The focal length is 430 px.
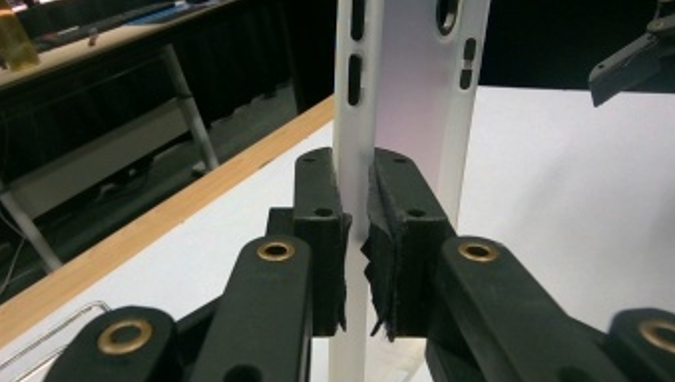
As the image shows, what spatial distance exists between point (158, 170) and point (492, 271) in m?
2.175

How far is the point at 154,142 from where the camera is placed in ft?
5.672

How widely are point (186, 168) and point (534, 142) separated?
182.3 centimetres

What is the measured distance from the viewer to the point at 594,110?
0.486 metres

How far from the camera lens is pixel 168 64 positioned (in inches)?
64.37

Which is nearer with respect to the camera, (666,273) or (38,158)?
(666,273)

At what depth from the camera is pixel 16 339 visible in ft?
1.107

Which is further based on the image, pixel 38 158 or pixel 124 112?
pixel 124 112

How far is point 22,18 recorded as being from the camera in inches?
51.91

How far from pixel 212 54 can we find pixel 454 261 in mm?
2416

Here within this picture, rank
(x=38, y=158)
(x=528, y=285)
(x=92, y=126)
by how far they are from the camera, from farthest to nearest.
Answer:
(x=92, y=126) > (x=38, y=158) > (x=528, y=285)

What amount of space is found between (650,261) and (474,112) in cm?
27.9

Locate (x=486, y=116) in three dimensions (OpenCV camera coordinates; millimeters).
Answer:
(175, -87, 518)

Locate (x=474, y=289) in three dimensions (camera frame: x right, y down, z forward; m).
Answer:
(0.021, 0.015, 0.067)

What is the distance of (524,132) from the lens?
47.3 cm

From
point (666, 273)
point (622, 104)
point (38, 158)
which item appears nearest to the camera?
point (666, 273)

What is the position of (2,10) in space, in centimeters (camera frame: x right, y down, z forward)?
(-77.7, -41.8, 97.6)

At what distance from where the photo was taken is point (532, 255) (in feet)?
1.055

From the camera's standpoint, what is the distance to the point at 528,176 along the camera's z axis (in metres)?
0.406

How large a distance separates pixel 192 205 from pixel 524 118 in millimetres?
395

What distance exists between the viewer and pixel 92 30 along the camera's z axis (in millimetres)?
1273

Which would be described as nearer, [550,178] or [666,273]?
[666,273]

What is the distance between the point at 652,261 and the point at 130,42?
1148 mm
